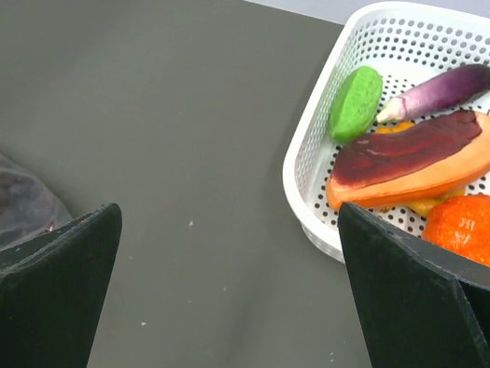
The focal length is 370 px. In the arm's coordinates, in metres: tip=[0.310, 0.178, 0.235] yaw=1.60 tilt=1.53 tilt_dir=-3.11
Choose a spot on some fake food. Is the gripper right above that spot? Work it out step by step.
Fake food: at (475, 226)
Going straight down, the gripper lands at: (236, 336)
Gap right in the image ≈ 0.203 m
Gap up in the image ≈ 0.069 m
Image right, in the arm's axes = (cos(yaw), sin(yaw)) = (cos(1.60), sin(1.60)) = (-0.029, 1.000)
Image up, in the arm's axes = (-sin(yaw), cos(yaw)) = (-1.000, -0.029)
Move = gap right × image right + gap up × image up = 0.203 × (-0.029, 1.000) + 0.069 × (-1.000, -0.029) = (-0.075, 0.201) m
Target = tip + move = (0.310, 0.178) + (-0.075, 0.201) = (0.235, 0.379) m
Distance to move = √((-0.075)² + 0.201²) = 0.215 m
Lined up (within 0.02 m)? 0.215 ≥ 0.02, so no
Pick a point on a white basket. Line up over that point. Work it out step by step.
White basket: at (411, 42)
Going straight down, the gripper lands at: (236, 336)
Gap right in the image ≈ 0.233 m
Gap up in the image ≈ 0.345 m
Image right, in the arm's axes = (cos(yaw), sin(yaw)) = (cos(1.60), sin(1.60)) = (-0.029, 1.000)
Image up, in the arm's axes = (-sin(yaw), cos(yaw)) = (-1.000, -0.029)
Move = gap right × image right + gap up × image up = 0.233 × (-0.029, 1.000) + 0.345 × (-1.000, -0.029) = (-0.352, 0.223) m
Target = tip + move = (0.310, 0.178) + (-0.352, 0.223) = (-0.042, 0.401) m
Distance to move = √((-0.352)² + 0.223²) = 0.417 m
Lined up to begin with (within 0.02 m)? 0.417 ≥ 0.02, so no
